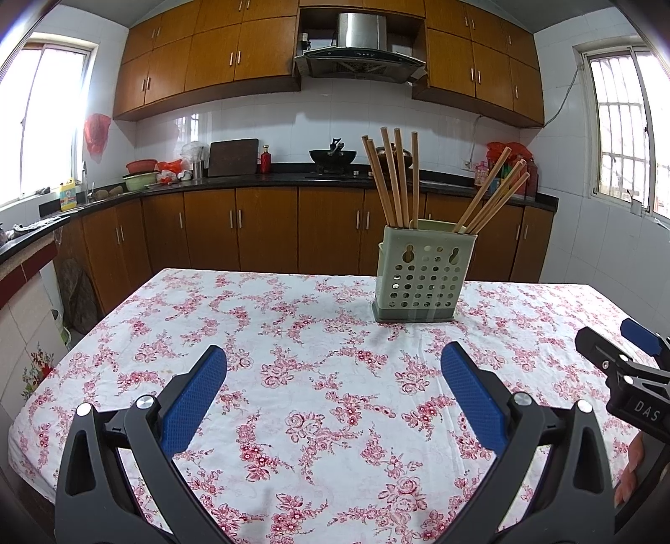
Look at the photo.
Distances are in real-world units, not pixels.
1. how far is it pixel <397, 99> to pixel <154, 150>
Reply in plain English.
roughly 2.15 m
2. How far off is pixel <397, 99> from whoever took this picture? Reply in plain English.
About 1.65 m.
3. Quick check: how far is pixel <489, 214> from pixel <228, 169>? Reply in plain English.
Somewhere around 1.95 m.
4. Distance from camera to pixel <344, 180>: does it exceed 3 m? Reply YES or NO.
NO
